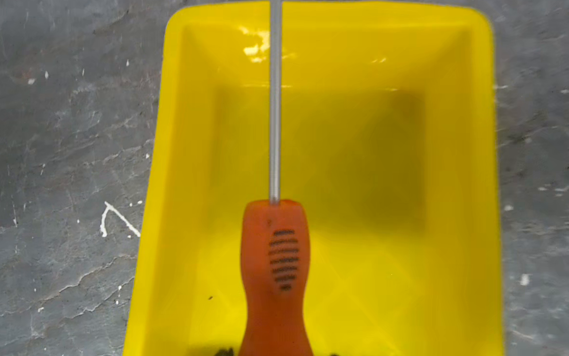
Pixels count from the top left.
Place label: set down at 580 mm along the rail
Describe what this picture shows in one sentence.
A screwdriver with an orange handle is seen over a yellow plastic tray on a worn grey surface.
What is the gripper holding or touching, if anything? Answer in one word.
Screwdriver
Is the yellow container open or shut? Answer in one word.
Open
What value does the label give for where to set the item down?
The label gives 580 mm.
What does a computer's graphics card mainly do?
It mainly produces the images that are shown on the screen.
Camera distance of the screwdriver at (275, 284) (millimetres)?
In camera coordinates, the screwdriver at (275, 284) has a depth of 83mm.
